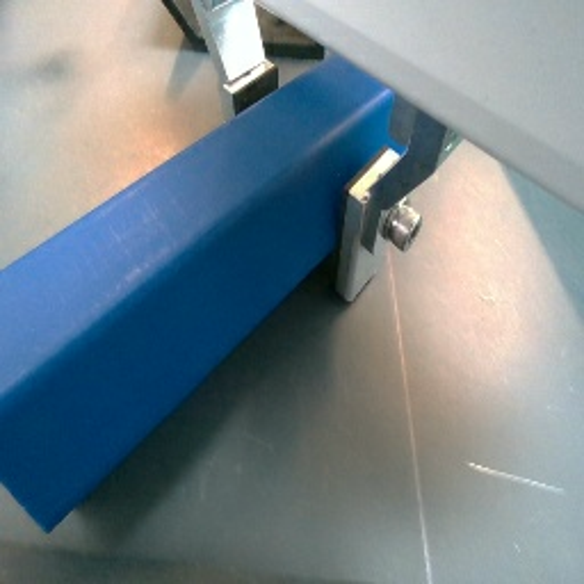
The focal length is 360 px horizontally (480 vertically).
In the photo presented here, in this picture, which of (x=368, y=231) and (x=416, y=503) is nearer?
(x=416, y=503)

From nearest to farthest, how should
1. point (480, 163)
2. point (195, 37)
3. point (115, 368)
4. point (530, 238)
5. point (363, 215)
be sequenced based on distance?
point (115, 368), point (363, 215), point (530, 238), point (480, 163), point (195, 37)

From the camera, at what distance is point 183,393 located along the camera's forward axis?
11.4cm

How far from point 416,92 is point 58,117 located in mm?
188

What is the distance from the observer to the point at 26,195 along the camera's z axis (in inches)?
6.19

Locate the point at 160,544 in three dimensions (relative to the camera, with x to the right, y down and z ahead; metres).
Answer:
(-0.035, 0.053, 0.098)

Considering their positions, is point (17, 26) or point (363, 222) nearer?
point (363, 222)

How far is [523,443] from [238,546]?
9.4 cm

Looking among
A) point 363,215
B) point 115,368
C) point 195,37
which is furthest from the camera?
point 195,37

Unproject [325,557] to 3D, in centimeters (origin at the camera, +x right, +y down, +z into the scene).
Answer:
(1.1, 5.6, 9.9)

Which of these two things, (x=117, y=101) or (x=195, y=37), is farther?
(x=195, y=37)

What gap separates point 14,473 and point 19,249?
8.6 centimetres

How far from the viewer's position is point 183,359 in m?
0.110

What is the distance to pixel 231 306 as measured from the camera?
0.382ft

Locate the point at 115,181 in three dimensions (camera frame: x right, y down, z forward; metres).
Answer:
(-0.079, -0.038, 0.163)

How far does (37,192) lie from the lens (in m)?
0.158

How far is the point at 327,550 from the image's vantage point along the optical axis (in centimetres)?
9.9

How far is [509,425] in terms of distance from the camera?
118 mm

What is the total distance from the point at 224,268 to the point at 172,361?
26mm

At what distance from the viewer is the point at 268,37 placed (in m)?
0.215

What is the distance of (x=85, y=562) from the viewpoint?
9.6 cm

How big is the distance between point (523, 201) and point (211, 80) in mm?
170

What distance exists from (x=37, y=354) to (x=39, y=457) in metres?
0.020
